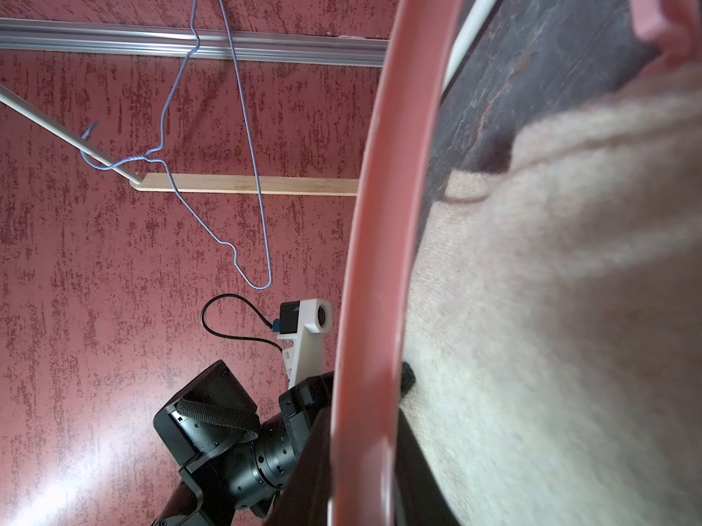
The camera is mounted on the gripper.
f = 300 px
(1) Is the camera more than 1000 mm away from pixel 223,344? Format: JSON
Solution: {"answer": false}
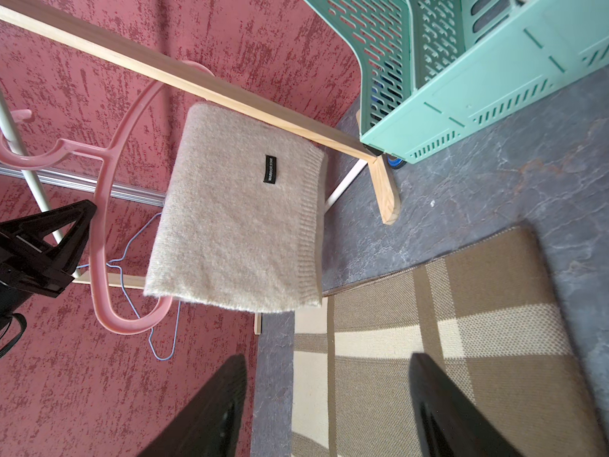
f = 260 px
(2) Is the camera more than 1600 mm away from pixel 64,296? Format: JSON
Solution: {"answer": false}
